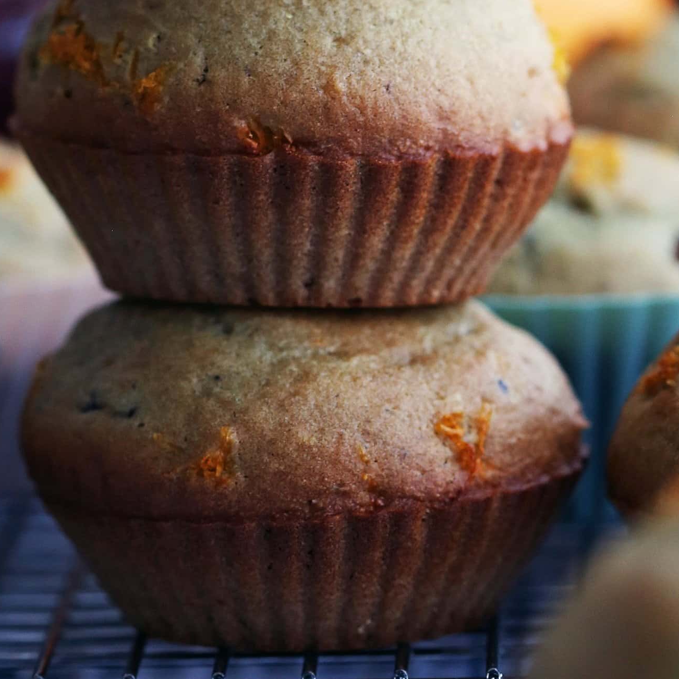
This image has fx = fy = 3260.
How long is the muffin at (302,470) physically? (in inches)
About 2.7 inches.
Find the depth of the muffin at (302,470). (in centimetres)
About 39.8 centimetres.
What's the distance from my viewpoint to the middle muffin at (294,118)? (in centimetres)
About 39.5 centimetres.
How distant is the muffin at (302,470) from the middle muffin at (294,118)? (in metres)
About 0.043 metres.
